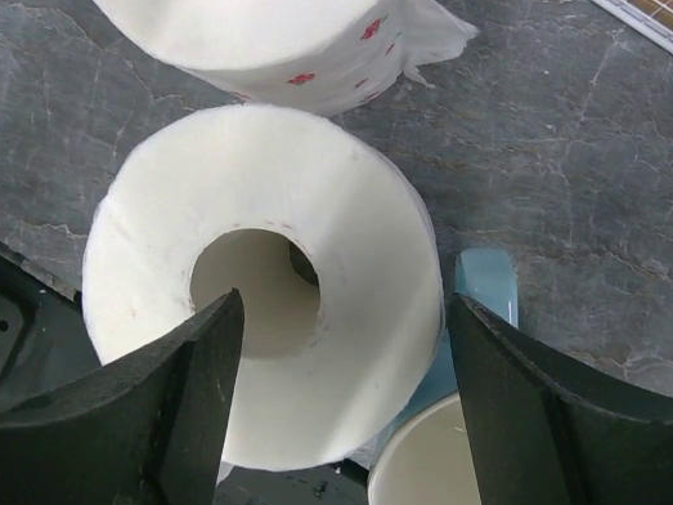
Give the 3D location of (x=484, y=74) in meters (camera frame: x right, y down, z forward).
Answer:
(0.071, -0.086, 0.236)

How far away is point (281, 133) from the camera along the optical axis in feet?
0.453

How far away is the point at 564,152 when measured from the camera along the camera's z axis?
0.768ft

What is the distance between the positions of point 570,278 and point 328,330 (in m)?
0.151

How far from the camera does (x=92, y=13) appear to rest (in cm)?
26.4

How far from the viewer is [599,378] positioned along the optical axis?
85 millimetres

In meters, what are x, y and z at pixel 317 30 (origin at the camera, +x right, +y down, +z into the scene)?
(-0.005, -0.061, 0.135)

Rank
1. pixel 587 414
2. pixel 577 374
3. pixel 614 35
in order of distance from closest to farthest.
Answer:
pixel 587 414
pixel 577 374
pixel 614 35

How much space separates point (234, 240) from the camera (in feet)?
0.509

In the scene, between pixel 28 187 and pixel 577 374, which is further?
pixel 28 187

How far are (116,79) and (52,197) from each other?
7.5 centimetres

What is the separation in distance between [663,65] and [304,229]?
197mm

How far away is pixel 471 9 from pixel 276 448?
0.209 metres

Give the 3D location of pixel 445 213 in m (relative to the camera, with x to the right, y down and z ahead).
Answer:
(0.054, -0.019, 0.246)

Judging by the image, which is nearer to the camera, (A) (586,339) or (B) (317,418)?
(B) (317,418)

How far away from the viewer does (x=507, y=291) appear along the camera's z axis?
15.0cm

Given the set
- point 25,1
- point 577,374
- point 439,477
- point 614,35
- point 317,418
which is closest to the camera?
point 577,374

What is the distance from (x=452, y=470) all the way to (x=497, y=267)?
0.259 ft

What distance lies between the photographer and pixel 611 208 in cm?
23.3

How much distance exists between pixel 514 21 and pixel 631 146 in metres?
0.081

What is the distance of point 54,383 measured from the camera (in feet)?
0.947

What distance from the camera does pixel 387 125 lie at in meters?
0.246

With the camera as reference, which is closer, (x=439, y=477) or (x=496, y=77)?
(x=439, y=477)
